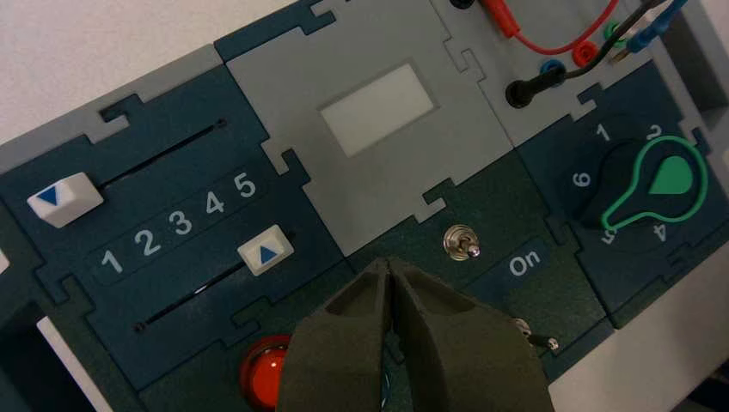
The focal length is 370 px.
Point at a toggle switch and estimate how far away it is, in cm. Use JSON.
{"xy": [460, 244], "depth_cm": 17.2}
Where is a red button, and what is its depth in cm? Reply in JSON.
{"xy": [263, 378], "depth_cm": 14.7}
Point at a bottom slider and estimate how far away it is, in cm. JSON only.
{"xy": [265, 254], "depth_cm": 14.3}
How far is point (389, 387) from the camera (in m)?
0.166
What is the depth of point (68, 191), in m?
0.131
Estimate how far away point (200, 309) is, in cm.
15.1
